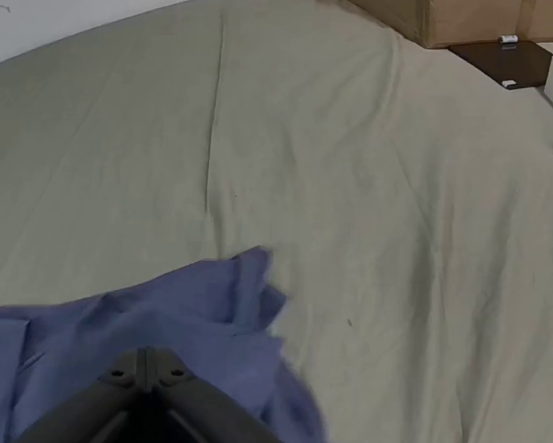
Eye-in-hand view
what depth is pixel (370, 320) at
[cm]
Close to 29.3 cm.
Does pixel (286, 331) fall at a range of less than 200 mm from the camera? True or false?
False.
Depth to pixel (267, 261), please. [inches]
Roughly 12.9 in from the viewpoint.
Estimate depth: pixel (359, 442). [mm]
Close to 231 mm.
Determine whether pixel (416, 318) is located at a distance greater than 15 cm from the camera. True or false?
True.
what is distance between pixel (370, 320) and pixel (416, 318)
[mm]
Just about 40 mm.
